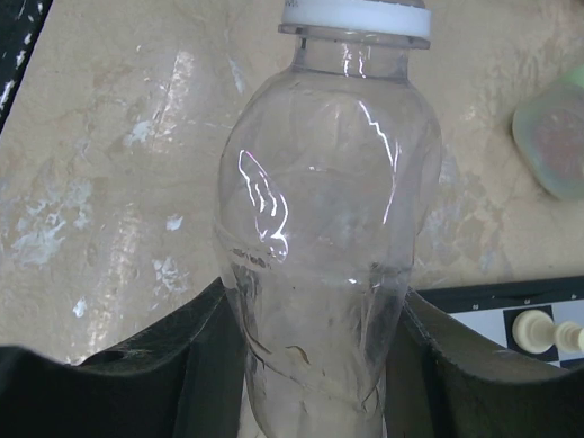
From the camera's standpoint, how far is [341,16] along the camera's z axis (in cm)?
8.0

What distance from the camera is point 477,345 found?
0.080 metres

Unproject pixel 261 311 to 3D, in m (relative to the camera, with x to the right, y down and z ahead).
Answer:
(-0.006, 0.019, 0.091)

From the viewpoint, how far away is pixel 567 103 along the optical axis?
0.814 ft

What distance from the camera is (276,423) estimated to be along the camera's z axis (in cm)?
9.7

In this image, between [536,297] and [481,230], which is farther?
[481,230]

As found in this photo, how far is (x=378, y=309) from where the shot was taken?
90mm

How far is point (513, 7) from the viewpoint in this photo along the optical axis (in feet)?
1.060

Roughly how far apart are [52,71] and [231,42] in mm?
108

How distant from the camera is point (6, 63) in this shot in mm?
264

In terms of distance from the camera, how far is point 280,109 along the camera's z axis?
0.088m

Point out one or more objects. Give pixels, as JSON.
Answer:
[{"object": "clear unlabelled plastic bottle", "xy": [324, 226]}]

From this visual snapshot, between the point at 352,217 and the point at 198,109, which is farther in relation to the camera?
the point at 198,109

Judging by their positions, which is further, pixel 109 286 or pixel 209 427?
pixel 109 286

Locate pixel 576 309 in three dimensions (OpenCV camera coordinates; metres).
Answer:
(0.183, 0.058, 0.273)

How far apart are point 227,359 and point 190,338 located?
0.023m

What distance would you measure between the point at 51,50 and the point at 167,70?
0.068 metres

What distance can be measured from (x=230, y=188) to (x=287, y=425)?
0.168 feet
